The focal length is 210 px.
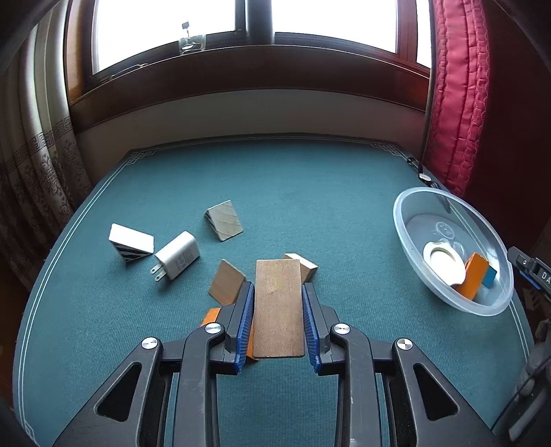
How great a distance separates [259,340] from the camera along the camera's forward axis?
96 millimetres

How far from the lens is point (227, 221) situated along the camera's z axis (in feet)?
0.806

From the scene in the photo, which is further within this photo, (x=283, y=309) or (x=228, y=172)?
(x=228, y=172)

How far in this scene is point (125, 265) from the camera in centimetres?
20.9

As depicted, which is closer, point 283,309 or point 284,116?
point 283,309

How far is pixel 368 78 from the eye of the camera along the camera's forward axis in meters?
0.383

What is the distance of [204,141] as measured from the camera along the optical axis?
46.4cm

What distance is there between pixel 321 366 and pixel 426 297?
0.642 ft

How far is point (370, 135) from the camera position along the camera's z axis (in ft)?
1.649

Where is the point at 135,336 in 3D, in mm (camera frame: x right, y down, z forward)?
(-133, 99, 152)

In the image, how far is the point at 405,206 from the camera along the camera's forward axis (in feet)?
0.855

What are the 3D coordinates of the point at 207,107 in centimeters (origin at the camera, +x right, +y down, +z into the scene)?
(-16.5, -30.3, 42.9)

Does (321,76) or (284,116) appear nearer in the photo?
(321,76)

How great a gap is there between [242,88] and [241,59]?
0.244 ft

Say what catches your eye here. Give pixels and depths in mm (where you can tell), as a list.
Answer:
- teal felt table [310, 179]: 341 mm
- striped white wedge [131, 242]: 207 mm
- red curtain [455, 93]
- white ring [443, 263]
- white plug charger [177, 254]: 193 mm
- flat brown wooden block [278, 306]: 107 mm

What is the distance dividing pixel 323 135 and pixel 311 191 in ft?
0.877

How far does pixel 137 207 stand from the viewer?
0.290 metres

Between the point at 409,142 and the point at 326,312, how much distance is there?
64.9cm
